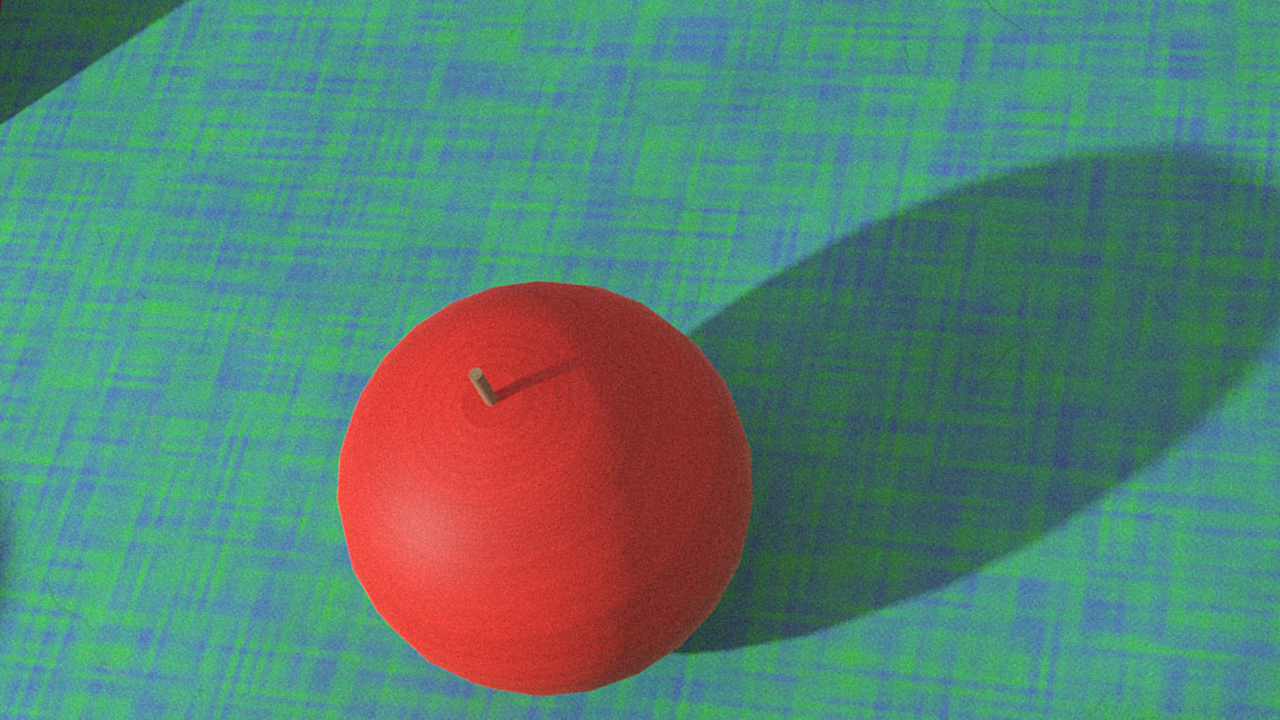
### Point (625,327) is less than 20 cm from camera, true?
no

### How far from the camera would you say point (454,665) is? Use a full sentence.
The image puts point (454,665) at a depth of 43.2 cm.

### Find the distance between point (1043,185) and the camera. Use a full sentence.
Point (1043,185) sits 50.0 cm from the camera.

